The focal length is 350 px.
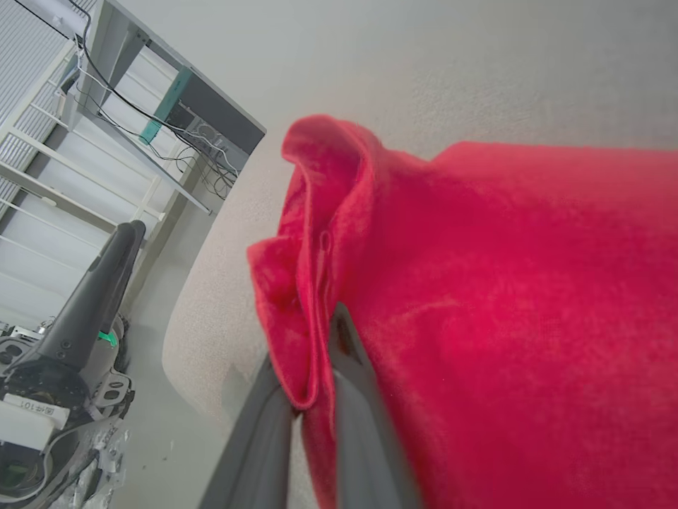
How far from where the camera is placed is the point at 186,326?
0.462 metres

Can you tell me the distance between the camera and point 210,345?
38.1cm

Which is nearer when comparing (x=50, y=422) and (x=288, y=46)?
(x=50, y=422)

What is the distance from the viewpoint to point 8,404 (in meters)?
0.173

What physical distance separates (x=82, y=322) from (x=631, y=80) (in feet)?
1.057

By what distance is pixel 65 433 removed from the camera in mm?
197

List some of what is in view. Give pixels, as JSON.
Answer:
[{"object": "red cloth garment", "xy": [530, 318]}]

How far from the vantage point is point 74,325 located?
175 mm

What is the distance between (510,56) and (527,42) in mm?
15

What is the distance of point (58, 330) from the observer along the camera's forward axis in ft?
0.572

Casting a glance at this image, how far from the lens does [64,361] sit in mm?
173

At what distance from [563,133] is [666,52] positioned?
2.47 inches

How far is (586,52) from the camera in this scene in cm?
22.6

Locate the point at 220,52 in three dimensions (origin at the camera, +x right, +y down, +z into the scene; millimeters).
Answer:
(-286, -489, 820)

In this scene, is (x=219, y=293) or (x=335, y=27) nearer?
(x=219, y=293)

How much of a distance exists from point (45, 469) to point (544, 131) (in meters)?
0.368

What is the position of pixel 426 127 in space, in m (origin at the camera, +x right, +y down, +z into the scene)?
(0.074, -0.108, 0.304)

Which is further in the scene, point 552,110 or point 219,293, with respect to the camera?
point 219,293
